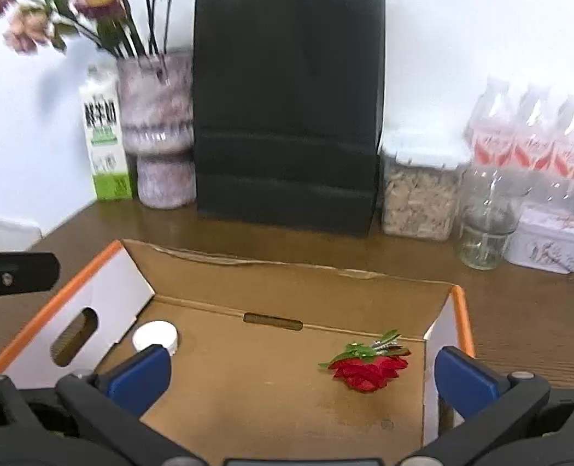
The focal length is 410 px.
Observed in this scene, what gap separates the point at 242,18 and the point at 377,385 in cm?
44.6

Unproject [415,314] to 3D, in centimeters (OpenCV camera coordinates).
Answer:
(11.4, 7.2, 34.3)

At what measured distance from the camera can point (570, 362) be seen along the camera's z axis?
12.41 inches

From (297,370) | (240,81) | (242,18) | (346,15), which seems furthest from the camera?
(240,81)

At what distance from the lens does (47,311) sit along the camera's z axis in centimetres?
29.1

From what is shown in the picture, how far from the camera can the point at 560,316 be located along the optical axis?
37.8 centimetres

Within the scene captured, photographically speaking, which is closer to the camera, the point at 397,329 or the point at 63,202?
the point at 397,329

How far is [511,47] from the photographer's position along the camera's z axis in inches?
18.29

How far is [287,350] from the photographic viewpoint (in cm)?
35.5

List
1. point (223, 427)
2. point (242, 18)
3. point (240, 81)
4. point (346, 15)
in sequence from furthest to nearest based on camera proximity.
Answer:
1. point (240, 81)
2. point (242, 18)
3. point (346, 15)
4. point (223, 427)

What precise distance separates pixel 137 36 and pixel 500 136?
1.680 ft

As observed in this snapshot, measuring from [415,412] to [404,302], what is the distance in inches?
3.80

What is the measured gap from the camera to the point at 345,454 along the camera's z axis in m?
0.260

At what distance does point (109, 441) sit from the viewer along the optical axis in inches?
2.41

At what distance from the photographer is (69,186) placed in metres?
0.822

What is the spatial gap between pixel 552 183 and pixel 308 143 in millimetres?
348

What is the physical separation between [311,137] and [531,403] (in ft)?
1.525

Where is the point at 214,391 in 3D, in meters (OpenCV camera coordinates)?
(-0.061, 0.130, 0.314)

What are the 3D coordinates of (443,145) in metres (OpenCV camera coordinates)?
(0.206, -0.119, 0.504)

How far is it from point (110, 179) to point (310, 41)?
407 mm

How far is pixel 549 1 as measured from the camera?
1.348 ft

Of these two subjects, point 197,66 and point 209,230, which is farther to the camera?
point 209,230

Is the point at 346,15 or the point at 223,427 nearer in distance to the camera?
the point at 223,427
